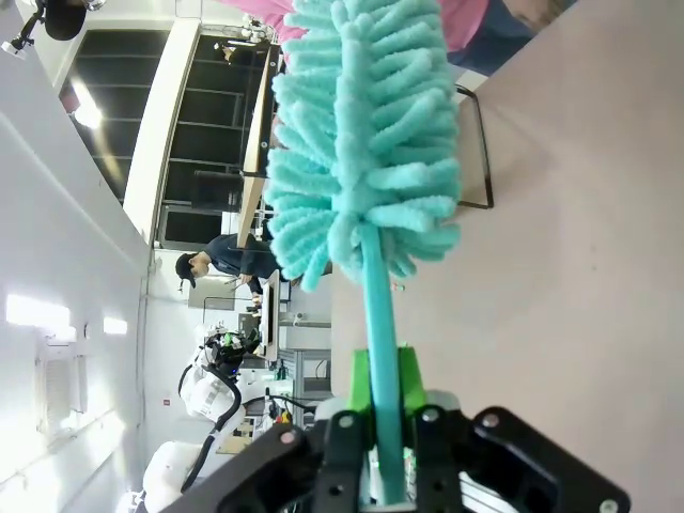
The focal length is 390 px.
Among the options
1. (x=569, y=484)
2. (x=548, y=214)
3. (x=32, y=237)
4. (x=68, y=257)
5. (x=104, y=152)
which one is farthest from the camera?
(x=104, y=152)

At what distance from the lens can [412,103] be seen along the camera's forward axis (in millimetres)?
138

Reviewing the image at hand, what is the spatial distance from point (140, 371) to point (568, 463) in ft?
21.513

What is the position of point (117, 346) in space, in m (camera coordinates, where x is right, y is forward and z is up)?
(-2.892, 4.564, -1.060)

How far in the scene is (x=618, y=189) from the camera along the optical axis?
319 mm

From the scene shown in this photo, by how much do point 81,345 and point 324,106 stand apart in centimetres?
411.8

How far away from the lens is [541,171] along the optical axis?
17.10 inches

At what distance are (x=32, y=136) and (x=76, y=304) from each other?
1.784 meters

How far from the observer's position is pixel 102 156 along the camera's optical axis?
18.442 feet

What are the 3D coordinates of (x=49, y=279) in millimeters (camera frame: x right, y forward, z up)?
(-2305, 2566, -100)

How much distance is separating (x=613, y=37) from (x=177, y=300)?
640.4cm

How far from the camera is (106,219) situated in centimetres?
396.3

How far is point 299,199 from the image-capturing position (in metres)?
0.156

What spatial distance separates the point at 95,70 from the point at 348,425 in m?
8.051

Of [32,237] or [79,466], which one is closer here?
[32,237]

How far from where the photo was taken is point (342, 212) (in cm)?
14.3

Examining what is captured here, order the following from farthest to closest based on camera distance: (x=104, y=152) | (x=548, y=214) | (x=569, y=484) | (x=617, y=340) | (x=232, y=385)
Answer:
(x=104, y=152) > (x=232, y=385) > (x=548, y=214) > (x=617, y=340) > (x=569, y=484)

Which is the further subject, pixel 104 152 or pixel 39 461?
pixel 104 152

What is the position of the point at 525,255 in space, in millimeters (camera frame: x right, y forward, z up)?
(247, 462, 14)

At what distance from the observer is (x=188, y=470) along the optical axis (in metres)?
0.939

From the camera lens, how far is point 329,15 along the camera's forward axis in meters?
0.153

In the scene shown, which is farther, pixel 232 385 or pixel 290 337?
pixel 290 337
